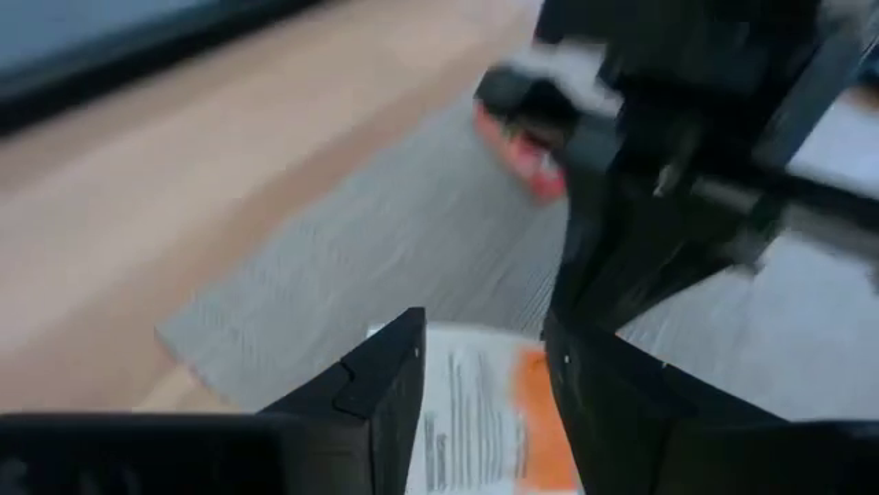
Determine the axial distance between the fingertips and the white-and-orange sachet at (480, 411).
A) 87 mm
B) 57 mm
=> B) 57 mm
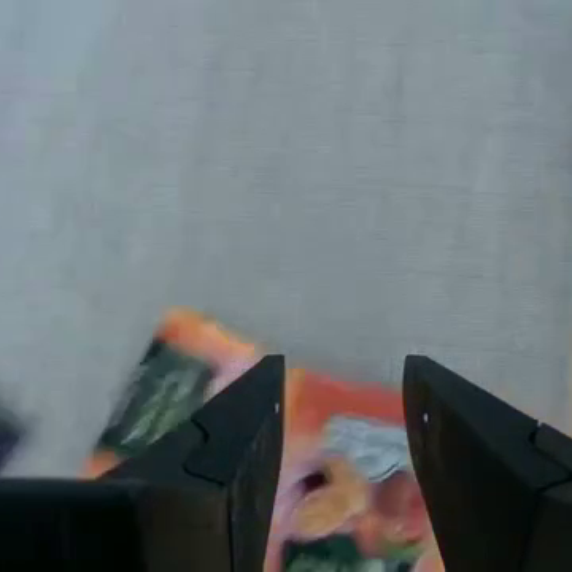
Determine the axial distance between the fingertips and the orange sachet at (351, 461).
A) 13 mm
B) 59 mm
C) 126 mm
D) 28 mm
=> B) 59 mm
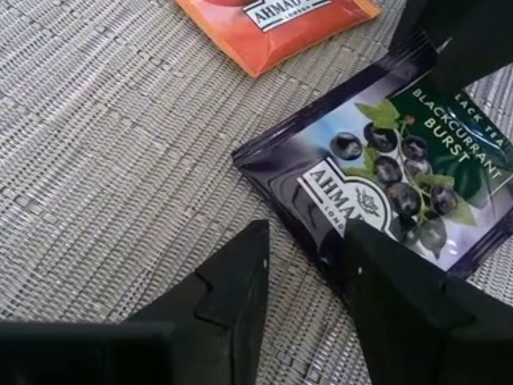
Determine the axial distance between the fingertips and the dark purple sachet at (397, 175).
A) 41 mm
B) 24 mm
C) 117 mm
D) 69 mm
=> B) 24 mm
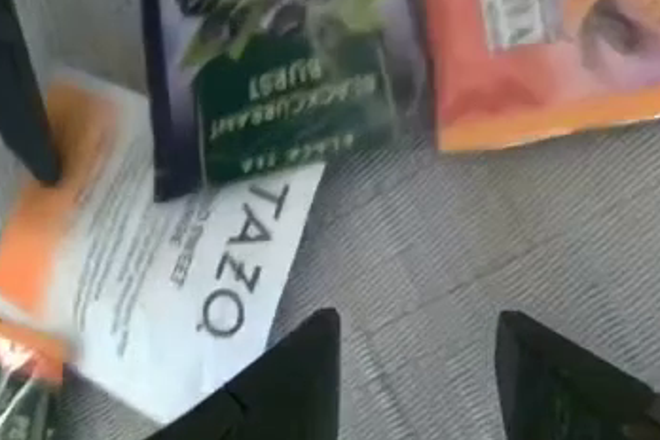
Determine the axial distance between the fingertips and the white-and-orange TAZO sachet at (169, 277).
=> 25 mm
